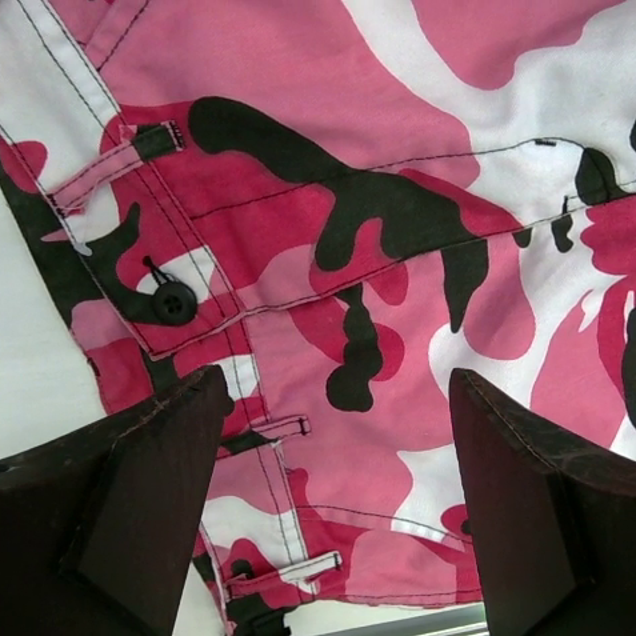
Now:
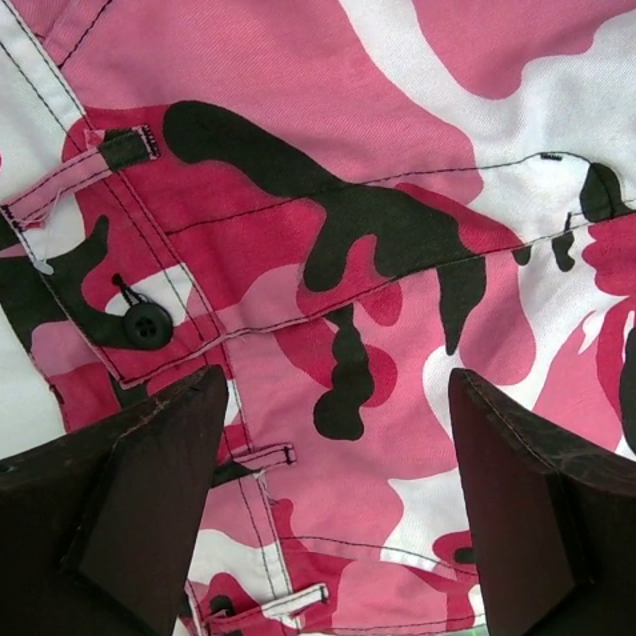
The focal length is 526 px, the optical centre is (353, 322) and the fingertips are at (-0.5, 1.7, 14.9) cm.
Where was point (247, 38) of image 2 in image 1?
[262, 39]
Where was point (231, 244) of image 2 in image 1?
[249, 227]
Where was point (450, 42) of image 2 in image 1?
[448, 38]
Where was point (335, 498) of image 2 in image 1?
[347, 468]
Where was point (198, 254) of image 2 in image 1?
[219, 236]
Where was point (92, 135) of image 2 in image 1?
[126, 129]
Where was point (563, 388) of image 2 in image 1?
[564, 364]
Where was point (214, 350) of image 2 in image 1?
[234, 326]
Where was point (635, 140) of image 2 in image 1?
[625, 125]
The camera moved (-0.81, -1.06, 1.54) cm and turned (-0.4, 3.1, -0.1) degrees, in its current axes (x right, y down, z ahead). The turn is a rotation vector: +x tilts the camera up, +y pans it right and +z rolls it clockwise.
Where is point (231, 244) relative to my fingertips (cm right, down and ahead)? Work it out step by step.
In image 1: (249, 227)
Lens distortion: small
With the camera's turn undone = (249, 227) rotated by (0.4, -3.1, 0.1) degrees = (219, 222)
Parallax in y = 222 - 244 = -22 px
Pixels from centre = 222 - 322 = -100 px
Depth = (focal length × move down - pixels from centre × move ahead) / parallax = (526 × (-1.06) - (-100) × 1.54) / (-22) = (-557.56 - (-154)) / (-22) = -403.56 / (-22) = 18.3 cm
Right of the camera = (x - centre x) × depth / focal length = (231 - 353) × 18.3 / 526 = -4.2 cm
Down from the camera = (y - centre y) × depth / focal length = (244 - 322) × 18.3 / 526 = -2.7 cm
From the fingertips = (right, down, depth) - fingertips = (-4.2, -2.7, 18.3) - (-0.5, 1.7, 14.9) = (-3.7, -4.4, 3.4) cm
If I closed now, would that point be between the fingertips? no
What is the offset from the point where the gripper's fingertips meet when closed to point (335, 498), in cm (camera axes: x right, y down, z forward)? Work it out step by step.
In image 1: (347, 468)
Lens distortion: small
With the camera's turn undone = (347, 468) rotated by (0.4, -3.1, 0.1) degrees = (318, 464)
Parallax in y = 464 - 498 = -34 px
Pixels from centre = 464 - 322 = 142 px
Depth = (focal length × move down - pixels from centre × move ahead) / parallax = (526 × (-1.06) - 142 × 1.54) / (-34) = (-557.56 - 218.68) / (-34) = -776.24 / (-34) = 22.8 cm
Right of the camera = (x - centre x) × depth / focal length = (335 - 353) × 22.8 / 526 = -0.8 cm
Down from the camera = (y - centre y) × depth / focal length = (498 - 322) × 22.8 / 526 = 7.6 cm
From the fingertips = (right, down, depth) - fingertips = (-0.8, 7.6, 22.8) - (-0.5, 1.7, 14.9) = (-0.3, 5.9, 7.9) cm
If I closed now, would that point be between the fingertips? no
